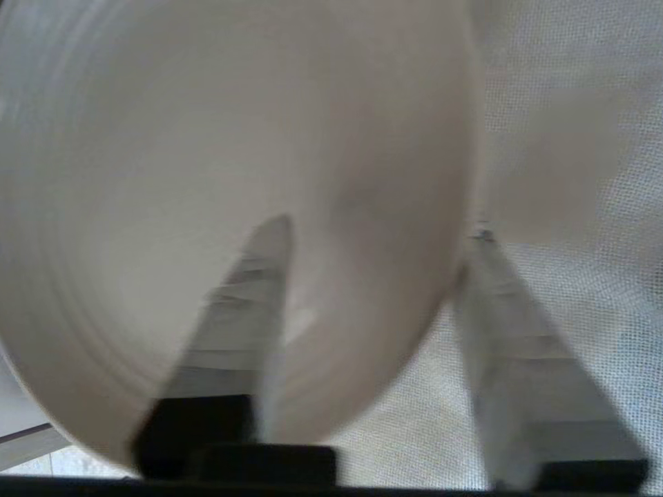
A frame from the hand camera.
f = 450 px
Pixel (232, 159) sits 16.3cm from the camera.
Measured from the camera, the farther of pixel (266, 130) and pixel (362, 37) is pixel (266, 130).
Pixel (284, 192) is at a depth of 15.8cm.
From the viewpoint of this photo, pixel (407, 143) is 13.2cm away.
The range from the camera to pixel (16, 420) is 22.2cm.
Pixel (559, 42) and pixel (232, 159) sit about 10.9cm from each other.
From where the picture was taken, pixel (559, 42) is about 10.7cm away.
